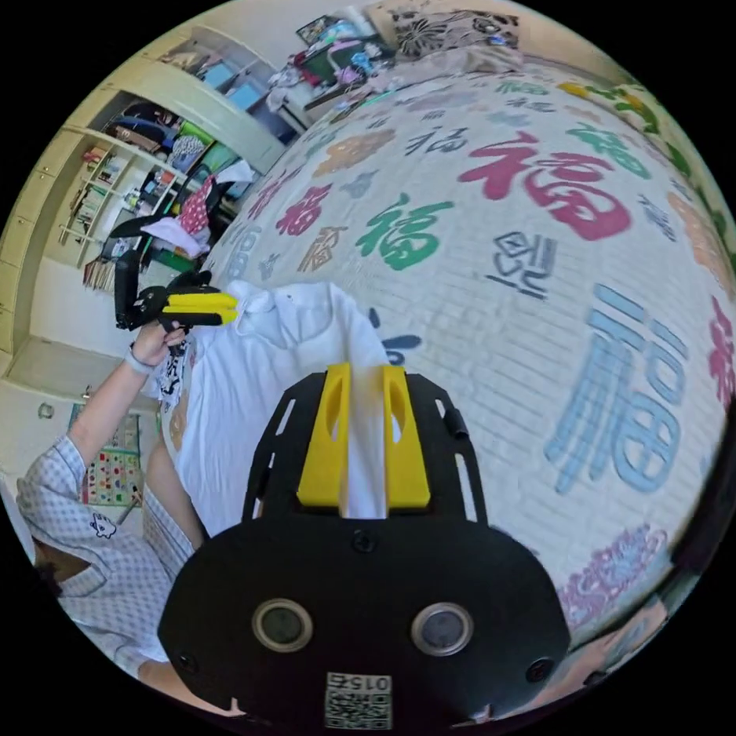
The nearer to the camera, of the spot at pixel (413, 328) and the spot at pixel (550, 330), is the spot at pixel (550, 330).
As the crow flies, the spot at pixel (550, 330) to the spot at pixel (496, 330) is 0.04 m.
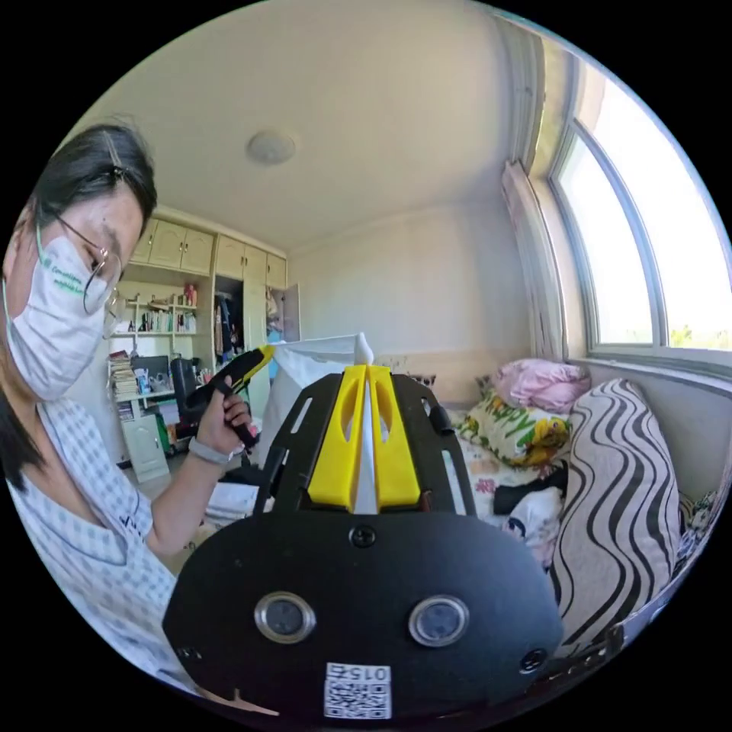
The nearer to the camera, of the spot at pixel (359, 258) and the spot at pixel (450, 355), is the spot at pixel (450, 355).
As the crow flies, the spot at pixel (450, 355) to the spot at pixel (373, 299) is 1.15 m.
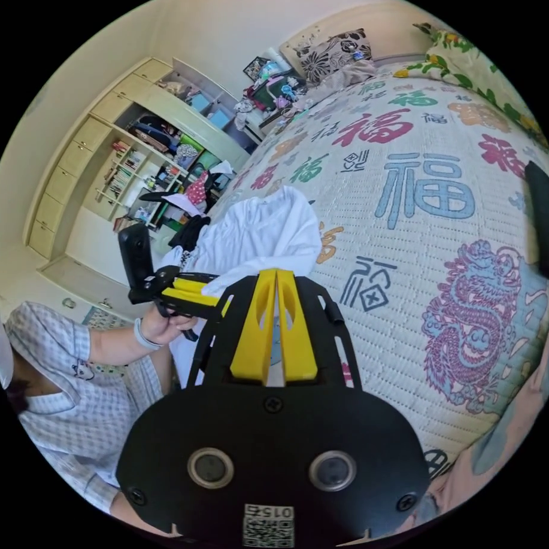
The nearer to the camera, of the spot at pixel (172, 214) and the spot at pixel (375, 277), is the spot at pixel (375, 277).
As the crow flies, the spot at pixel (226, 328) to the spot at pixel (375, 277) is 0.16 m.
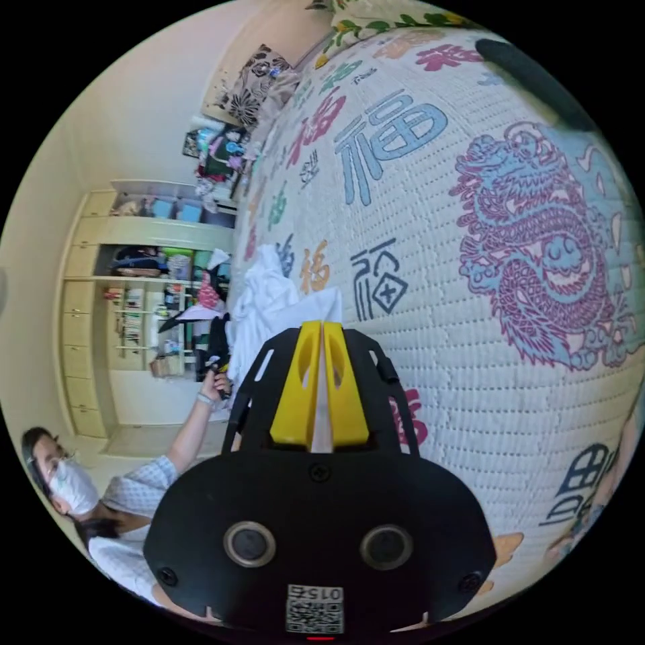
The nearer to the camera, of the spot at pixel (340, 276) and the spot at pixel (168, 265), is the spot at pixel (340, 276).
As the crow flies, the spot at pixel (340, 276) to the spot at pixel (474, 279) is 0.12 m.
